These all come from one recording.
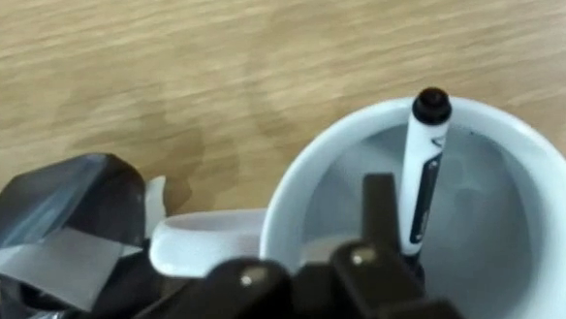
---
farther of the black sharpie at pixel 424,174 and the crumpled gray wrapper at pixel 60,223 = the crumpled gray wrapper
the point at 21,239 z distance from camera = 230 millimetres
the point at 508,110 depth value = 266 millimetres
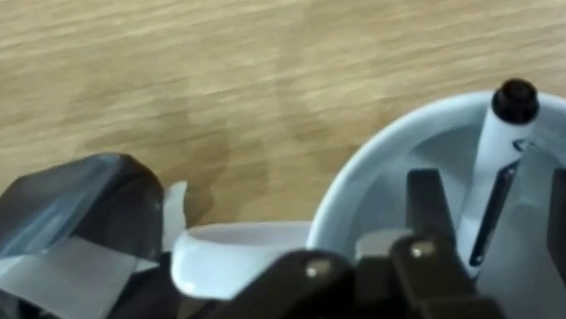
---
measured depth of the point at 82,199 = 209 millimetres
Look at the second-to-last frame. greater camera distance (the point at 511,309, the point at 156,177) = the point at 156,177
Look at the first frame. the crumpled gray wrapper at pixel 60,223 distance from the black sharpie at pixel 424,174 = 115 millimetres
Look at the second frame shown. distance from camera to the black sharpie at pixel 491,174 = 160 millimetres
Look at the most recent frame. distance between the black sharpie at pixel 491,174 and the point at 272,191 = 102 millimetres
